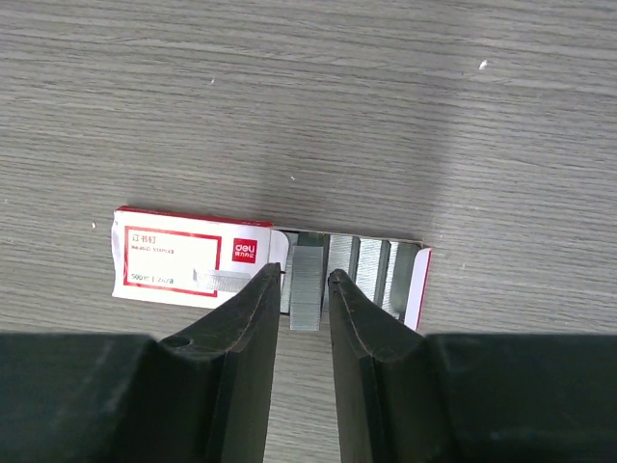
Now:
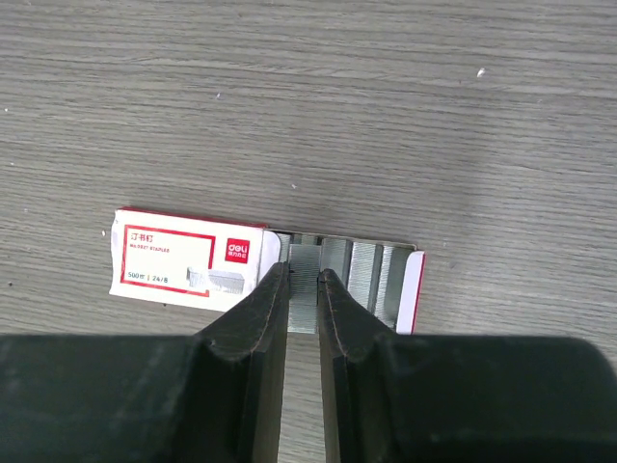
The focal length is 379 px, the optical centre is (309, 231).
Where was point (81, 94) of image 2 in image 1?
[61, 75]
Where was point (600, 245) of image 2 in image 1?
[586, 237]
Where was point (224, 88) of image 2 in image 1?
[218, 73]
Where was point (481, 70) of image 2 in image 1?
[484, 62]
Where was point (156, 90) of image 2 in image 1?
[145, 73]
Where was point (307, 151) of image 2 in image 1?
[306, 142]
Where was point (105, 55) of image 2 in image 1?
[86, 33]
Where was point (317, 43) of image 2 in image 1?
[317, 28]
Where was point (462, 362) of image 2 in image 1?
on the gripper
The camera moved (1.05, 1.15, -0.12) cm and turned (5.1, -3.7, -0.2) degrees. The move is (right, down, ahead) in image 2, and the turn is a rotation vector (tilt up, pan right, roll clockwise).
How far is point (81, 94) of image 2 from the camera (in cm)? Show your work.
In image 1: (61, 75)
Lens distortion: small
With the camera's turn undone = (61, 75) rotated by (-5.1, 3.7, 0.2) degrees = (102, 117)
Shift in y = 117 - 94 = 23 px
Pixels from centre = 117 - 231 = -114 px
Depth = (focal length × move down - pixels from centre × move ahead) / shift = (379 × 1.15 - (-114) × (-0.12)) / 23 = (435.85 - 13.68) / 23 = 422.17 / 23 = 18.4 cm
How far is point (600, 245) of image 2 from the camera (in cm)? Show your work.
In image 1: (586, 237)
Lens distortion: small
With the camera's turn undone = (586, 237) rotated by (-5.1, 3.7, 0.2) degrees = (627, 273)
Shift in y = 273 - 245 = 28 px
Pixels from centre = 273 - 231 = 42 px
Depth = (focal length × move down - pixels from centre × move ahead) / shift = (379 × 1.15 - 42 × (-0.12)) / 28 = (435.85 - (-5.04)) / 28 = 440.89 / 28 = 15.7 cm
